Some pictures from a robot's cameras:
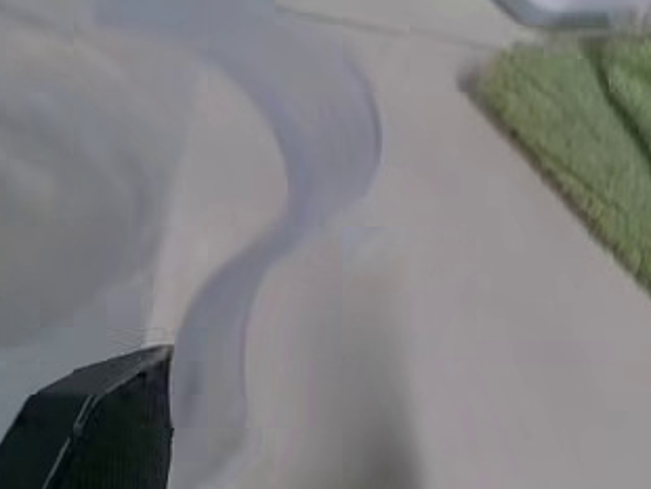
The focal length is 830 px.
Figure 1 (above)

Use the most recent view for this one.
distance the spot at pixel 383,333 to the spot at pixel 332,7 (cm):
14.2
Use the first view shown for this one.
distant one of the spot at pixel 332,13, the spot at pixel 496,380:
spot at pixel 332,13
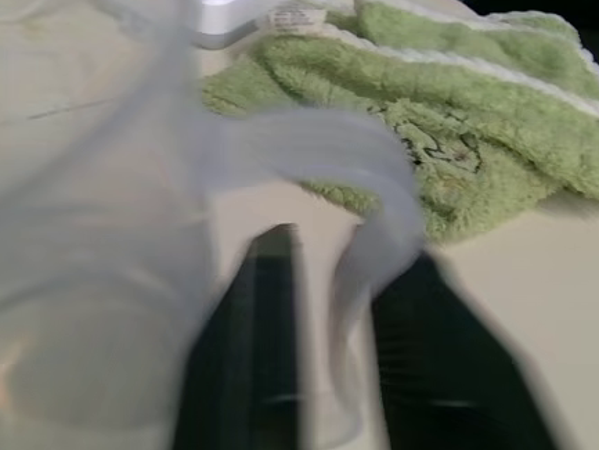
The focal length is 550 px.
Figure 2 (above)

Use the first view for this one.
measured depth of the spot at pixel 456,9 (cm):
31.1
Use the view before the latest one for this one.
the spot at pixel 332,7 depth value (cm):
28.2
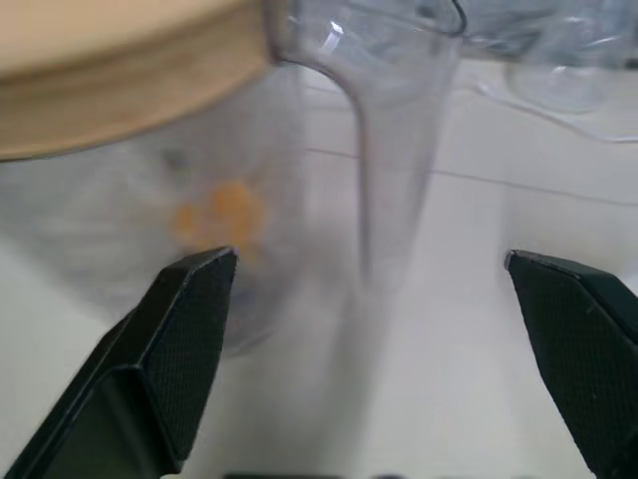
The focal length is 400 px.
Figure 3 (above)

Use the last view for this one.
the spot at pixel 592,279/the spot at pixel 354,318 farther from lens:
spot at pixel 354,318
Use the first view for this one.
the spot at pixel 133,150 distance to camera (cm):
19.6
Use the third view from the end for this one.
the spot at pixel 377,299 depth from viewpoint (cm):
18.6
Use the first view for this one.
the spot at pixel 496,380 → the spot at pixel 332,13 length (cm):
14.9
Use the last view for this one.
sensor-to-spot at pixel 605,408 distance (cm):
6.5
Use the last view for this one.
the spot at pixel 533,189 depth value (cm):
32.8
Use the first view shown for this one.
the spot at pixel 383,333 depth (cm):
17.9
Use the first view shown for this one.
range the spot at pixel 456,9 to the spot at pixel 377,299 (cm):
16.2
